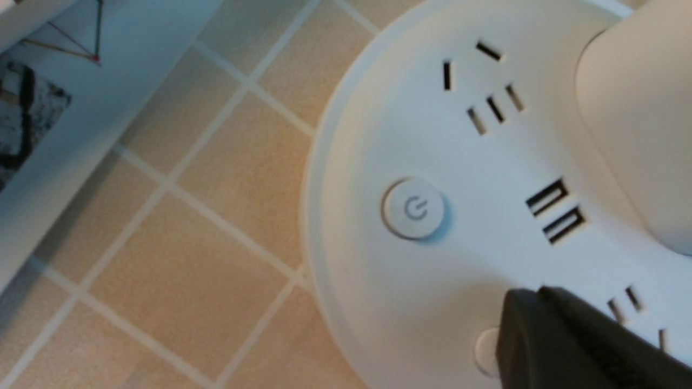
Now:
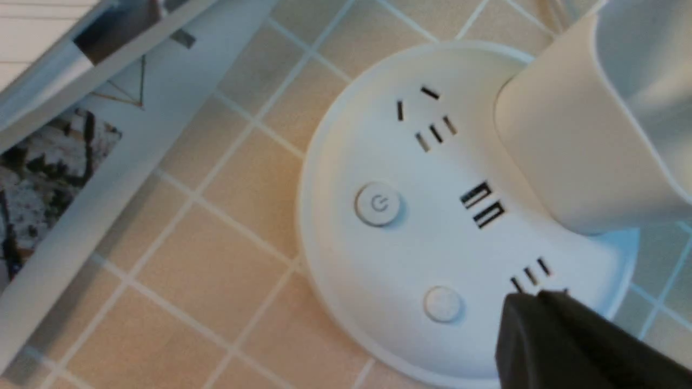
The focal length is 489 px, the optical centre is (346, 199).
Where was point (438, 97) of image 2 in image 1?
[499, 57]
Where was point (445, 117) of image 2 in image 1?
[509, 86]
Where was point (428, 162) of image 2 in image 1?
[484, 150]
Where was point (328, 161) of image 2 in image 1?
[347, 145]
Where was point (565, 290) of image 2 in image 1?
[662, 331]
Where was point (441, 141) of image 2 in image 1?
[502, 121]
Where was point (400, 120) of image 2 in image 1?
[446, 88]
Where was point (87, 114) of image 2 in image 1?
[24, 70]
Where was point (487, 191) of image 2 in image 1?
[563, 192]
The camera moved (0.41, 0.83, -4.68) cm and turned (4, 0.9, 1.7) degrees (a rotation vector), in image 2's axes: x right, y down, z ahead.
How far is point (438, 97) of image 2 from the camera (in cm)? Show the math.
Same point in image 1: (499, 57)
Lens distortion: small
Corrected for the turn = (499, 57) rotated by (-4, -0.9, -1.7) degrees = (484, 90)
Disparity in x = 484 - 438 = 46 px
Pixels from centre = 484 - 346 = 138 px
Depth = (focal length * move right - pixels from centre * move ahead) / disparity = (489 * 0.41 - 138 * (-4.68)) / 46 = (200.49 - (-645.84)) / 46 = 846.33 / 46 = 18.4 cm
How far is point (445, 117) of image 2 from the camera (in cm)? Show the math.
Same point in image 1: (509, 86)
Lens distortion: small
Corrected for the turn = (509, 86) rotated by (-4, -0.9, -1.7) degrees = (495, 117)
Disparity in x = 495 - 445 = 50 px
Pixels from centre = 495 - 346 = 149 px
Depth = (focal length * move right - pixels from centre * move ahead) / disparity = (489 * 0.41 - 149 * (-4.68)) / 50 = (200.49 - (-697.32)) / 50 = 897.81 / 50 = 18.0 cm
